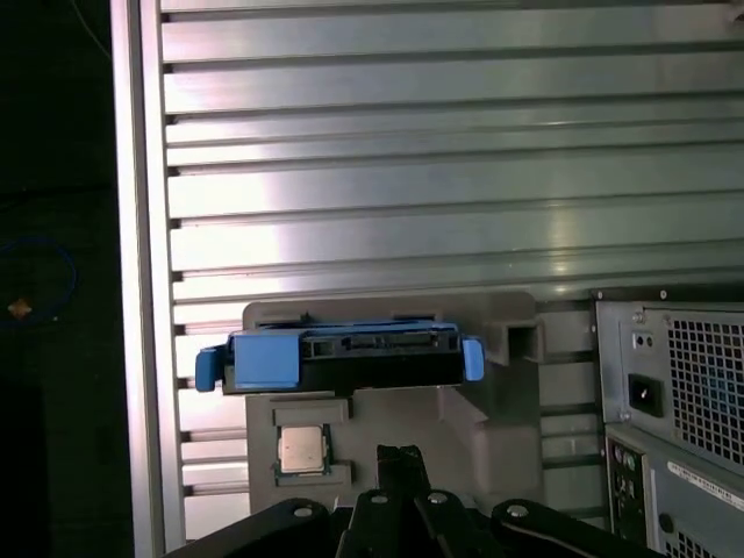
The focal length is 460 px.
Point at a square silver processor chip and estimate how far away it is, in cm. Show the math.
Pixel: (300, 442)
Edges: (278, 450), (325, 449)
Apparent size = sqrt((325 - 278)**2 + (450 - 449)**2) = 47 px
Actual size ~ 3.4 cm
Distance from the camera = focal length * actual size / apparent size = 460 * 3.4 / 47 = 33.3 cm
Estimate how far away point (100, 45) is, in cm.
116.9
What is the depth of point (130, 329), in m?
0.340
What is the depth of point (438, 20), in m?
0.356
